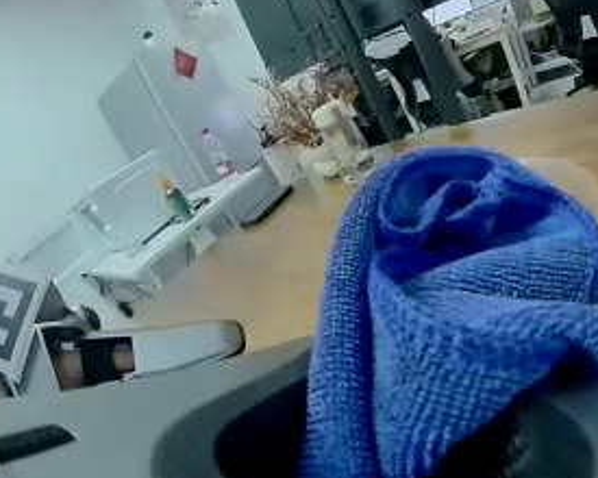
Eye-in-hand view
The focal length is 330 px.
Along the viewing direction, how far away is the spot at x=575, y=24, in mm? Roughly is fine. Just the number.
1273

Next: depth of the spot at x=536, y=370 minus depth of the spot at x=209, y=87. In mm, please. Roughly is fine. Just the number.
-1690

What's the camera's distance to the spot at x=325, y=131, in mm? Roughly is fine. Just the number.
578

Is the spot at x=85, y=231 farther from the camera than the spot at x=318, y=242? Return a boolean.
True

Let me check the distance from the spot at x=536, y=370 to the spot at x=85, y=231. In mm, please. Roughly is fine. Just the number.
1706

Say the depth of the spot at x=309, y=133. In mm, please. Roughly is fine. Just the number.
665

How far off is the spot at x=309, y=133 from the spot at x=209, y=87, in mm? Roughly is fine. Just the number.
1357

